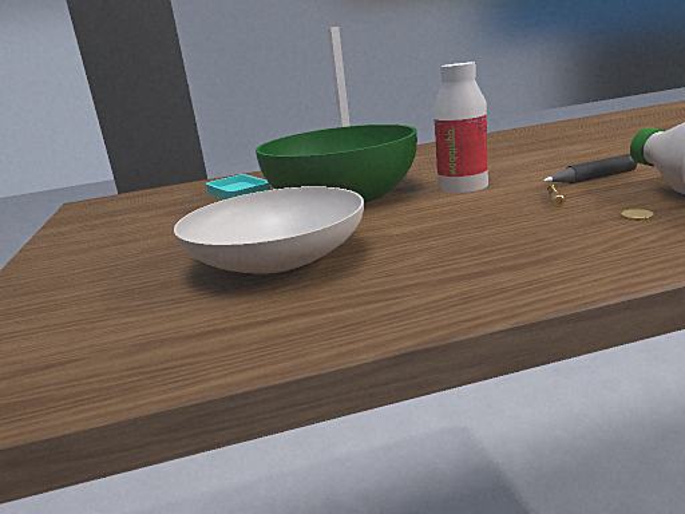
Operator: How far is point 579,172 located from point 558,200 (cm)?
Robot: about 7 centimetres
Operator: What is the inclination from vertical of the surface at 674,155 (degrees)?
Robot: about 11°
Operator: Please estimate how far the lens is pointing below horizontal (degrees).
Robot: about 21°
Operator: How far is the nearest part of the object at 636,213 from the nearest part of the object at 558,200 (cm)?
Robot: about 4 centimetres
